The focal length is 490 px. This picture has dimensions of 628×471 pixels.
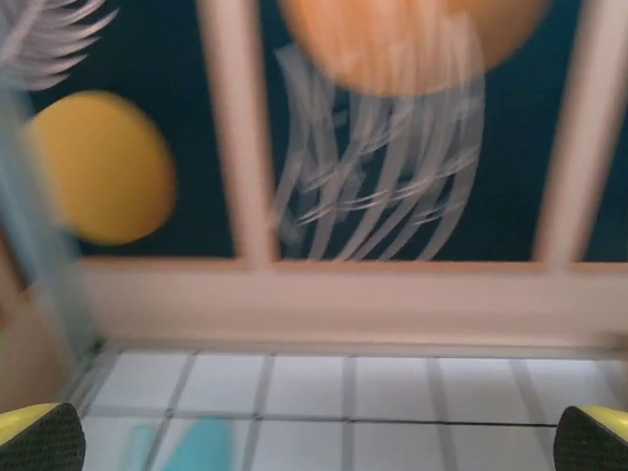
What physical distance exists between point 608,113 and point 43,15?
559 millimetres

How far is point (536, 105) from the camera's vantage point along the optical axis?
482mm

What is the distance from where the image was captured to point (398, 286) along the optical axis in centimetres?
59.7

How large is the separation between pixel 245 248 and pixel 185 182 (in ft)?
0.343

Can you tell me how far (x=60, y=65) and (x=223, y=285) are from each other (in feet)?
0.991

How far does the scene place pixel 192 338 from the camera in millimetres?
648

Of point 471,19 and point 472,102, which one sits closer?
point 471,19

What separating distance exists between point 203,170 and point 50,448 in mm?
480

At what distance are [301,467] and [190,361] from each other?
211mm

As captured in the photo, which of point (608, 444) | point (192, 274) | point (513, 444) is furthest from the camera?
point (192, 274)

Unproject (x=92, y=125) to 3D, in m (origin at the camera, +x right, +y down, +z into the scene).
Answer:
(-0.240, -0.118, 0.529)

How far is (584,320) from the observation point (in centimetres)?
59.9

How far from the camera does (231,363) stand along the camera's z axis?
60.3cm

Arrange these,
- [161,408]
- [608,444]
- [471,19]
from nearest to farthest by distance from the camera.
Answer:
[608,444], [471,19], [161,408]

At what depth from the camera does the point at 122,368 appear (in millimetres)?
604

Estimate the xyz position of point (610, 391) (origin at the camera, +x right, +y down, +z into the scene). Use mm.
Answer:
(329, 173, 536)

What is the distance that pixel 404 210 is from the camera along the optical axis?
54.8cm

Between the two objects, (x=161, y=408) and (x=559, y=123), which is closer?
(x=559, y=123)

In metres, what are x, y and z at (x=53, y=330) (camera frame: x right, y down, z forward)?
(-0.335, 0.122, 0.622)

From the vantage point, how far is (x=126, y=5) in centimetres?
46.7

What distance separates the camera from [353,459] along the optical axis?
0.479 metres

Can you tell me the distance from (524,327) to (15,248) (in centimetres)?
61.9

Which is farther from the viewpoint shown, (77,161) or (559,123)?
(77,161)
